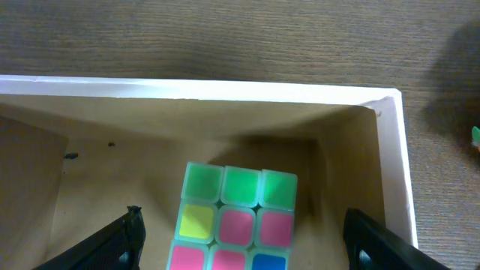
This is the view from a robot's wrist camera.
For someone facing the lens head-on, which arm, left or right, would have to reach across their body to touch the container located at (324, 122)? right
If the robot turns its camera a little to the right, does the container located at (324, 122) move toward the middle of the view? yes
